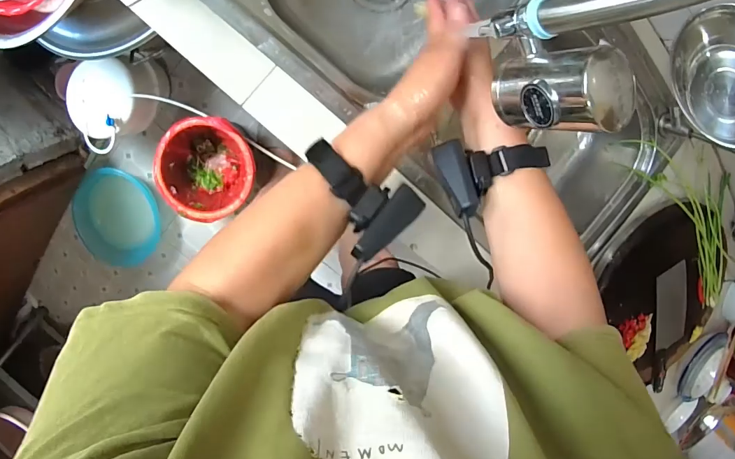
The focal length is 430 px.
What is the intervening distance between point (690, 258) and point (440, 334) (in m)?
0.640

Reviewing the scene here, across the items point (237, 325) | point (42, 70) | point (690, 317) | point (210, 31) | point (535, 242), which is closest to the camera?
point (237, 325)

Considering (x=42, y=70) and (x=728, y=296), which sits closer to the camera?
(x=728, y=296)

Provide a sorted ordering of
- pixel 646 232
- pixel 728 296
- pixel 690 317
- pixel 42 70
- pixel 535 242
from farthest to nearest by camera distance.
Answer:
1. pixel 42 70
2. pixel 728 296
3. pixel 690 317
4. pixel 646 232
5. pixel 535 242

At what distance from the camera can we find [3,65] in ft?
2.807

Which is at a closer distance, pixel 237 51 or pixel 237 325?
pixel 237 325

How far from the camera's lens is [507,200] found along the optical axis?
0.377 metres

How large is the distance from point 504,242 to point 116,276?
1496 mm

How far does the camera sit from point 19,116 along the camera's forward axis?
841 millimetres

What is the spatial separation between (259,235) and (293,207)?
34 mm

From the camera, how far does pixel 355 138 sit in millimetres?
350

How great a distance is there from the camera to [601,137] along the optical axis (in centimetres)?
69.5

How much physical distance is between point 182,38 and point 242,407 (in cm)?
41.5

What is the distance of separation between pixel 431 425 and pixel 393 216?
0.172 m

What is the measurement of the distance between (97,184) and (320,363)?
1.200 metres

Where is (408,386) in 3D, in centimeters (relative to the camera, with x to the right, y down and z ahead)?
(2.6, 10.2, 26.3)

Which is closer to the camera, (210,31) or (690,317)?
(210,31)

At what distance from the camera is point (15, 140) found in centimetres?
77.0

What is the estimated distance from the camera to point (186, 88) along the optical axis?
1190 mm

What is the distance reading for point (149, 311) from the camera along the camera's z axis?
265 mm

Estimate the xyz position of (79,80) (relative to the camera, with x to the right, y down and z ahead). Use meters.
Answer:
(-0.713, -0.339, 0.837)

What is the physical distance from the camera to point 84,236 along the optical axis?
1268 mm

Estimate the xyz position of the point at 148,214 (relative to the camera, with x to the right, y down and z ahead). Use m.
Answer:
(-0.665, -0.026, 1.188)
